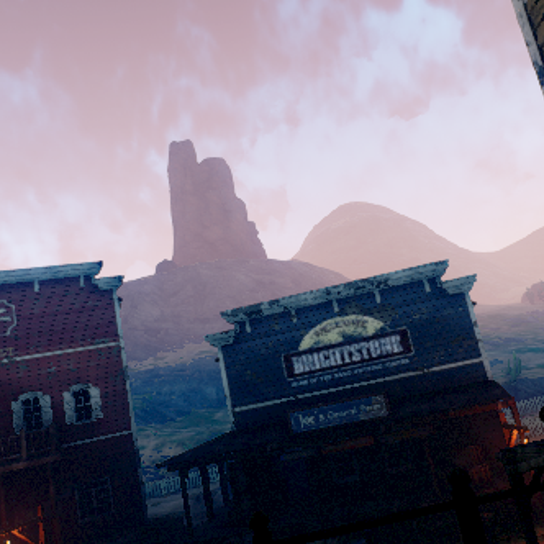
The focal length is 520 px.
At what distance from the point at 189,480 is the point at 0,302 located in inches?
870

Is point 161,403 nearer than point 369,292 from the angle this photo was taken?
No

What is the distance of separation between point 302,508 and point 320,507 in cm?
203

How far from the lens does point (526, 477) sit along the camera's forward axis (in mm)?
17059

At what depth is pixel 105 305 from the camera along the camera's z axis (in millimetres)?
24701

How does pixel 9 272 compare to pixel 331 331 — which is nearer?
pixel 331 331

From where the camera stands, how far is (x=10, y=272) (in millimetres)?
23549

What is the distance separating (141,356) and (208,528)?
5505 cm

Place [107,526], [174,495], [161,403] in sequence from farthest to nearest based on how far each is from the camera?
1. [161,403]
2. [174,495]
3. [107,526]

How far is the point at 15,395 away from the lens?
2257 centimetres

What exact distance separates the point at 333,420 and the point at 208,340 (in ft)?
20.1

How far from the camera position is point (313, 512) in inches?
731

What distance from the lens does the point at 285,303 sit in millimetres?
20851

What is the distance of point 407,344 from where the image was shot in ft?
65.0

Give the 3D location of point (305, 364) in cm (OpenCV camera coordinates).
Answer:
(135, 365, 2048)

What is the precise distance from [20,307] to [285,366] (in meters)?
12.2

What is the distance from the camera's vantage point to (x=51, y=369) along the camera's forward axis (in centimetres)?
2326

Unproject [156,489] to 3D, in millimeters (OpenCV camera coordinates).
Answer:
(-8470, 16091, 38834)

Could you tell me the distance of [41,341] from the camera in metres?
23.5

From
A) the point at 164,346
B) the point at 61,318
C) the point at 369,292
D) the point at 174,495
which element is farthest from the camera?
the point at 164,346

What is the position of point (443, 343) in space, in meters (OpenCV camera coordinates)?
(6.49, 2.71, 19.56)

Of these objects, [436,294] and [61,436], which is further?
[61,436]

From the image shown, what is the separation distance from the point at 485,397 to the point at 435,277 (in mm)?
4961
